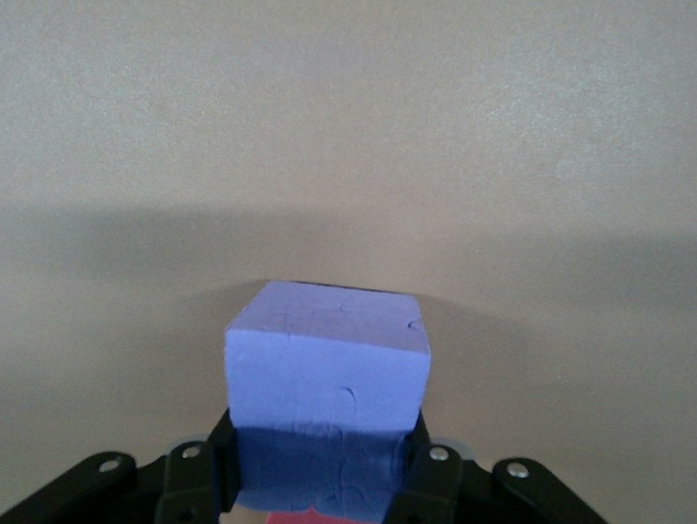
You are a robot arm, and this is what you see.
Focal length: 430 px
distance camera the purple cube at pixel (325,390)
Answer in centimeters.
approximately 12.2 cm

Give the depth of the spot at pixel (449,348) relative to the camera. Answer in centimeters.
approximately 18.4 cm

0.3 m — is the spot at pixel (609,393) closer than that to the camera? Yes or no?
yes

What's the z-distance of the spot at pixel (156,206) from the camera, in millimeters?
approximately 182 mm

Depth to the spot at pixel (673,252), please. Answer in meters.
approximately 0.169 m

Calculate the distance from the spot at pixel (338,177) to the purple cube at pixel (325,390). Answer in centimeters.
approximately 8.7 cm

